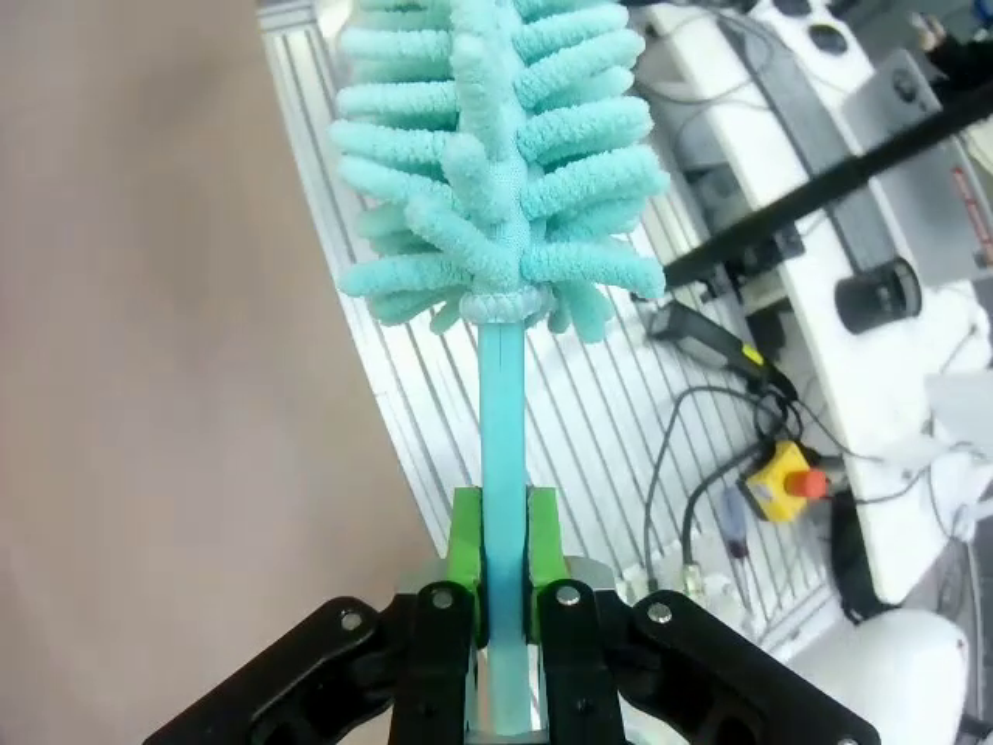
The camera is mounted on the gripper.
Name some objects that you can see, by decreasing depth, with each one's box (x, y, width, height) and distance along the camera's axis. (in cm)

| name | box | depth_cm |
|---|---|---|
| white desk | [650, 0, 343, 602] | 63.5 |
| silver laptop | [841, 50, 152, 236] | 60.4 |
| black cylindrical cup | [835, 258, 87, 76] | 57.3 |

